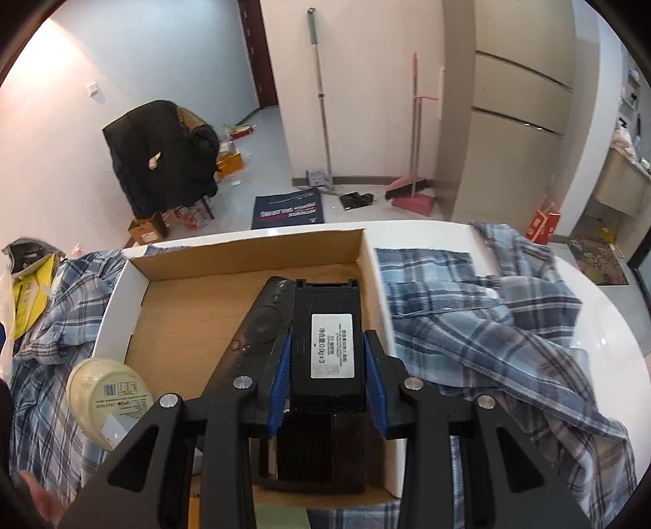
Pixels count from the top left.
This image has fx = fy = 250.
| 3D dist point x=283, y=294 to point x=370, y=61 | 137.9cm |
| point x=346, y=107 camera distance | 118.4cm |
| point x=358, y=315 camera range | 11.8cm |
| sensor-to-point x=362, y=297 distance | 19.7cm |
